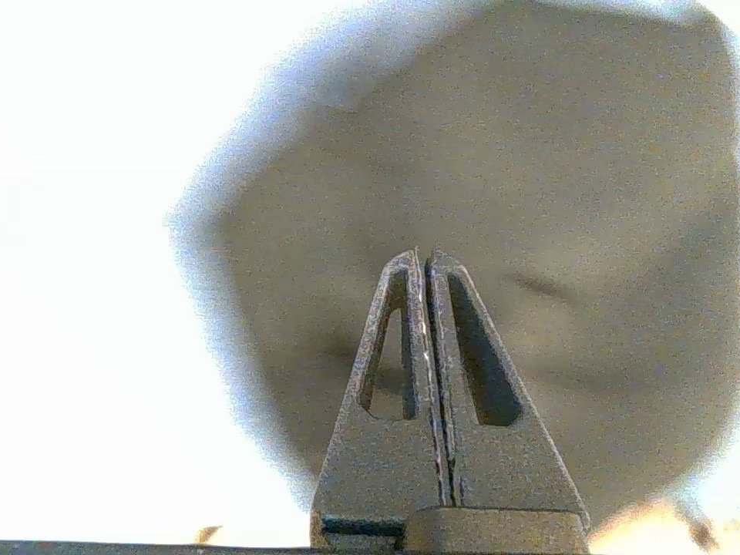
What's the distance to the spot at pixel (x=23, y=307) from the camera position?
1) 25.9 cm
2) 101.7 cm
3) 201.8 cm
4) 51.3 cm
1
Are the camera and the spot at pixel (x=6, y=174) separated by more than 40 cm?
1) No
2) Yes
1
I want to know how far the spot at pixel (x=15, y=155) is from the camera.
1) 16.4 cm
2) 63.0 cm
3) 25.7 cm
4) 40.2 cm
3
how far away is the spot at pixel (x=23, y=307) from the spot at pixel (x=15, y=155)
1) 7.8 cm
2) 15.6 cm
1
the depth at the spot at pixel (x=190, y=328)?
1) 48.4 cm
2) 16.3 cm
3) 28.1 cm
3
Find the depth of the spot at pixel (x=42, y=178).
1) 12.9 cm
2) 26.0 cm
2
